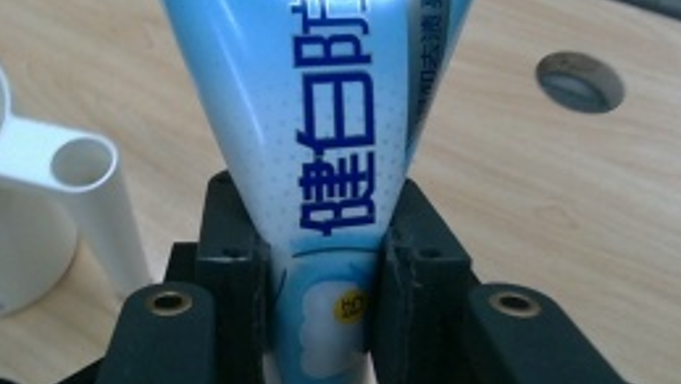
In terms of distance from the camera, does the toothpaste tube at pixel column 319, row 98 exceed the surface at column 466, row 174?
no
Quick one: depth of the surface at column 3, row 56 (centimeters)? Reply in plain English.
In this image, the depth of the surface at column 3, row 56 is roughly 31.8 cm.
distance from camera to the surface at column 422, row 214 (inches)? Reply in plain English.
The camera is separated from the surface at column 422, row 214 by 3.5 in.
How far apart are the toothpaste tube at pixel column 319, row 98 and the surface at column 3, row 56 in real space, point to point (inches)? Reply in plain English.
Between the toothpaste tube at pixel column 319, row 98 and the surface at column 3, row 56, the distance is 12.7 in.
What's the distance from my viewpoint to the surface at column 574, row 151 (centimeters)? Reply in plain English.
The depth of the surface at column 574, row 151 is 32.5 cm.
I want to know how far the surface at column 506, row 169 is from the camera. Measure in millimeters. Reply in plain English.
Seen from the camera, the surface at column 506, row 169 lies at a depth of 313 mm.
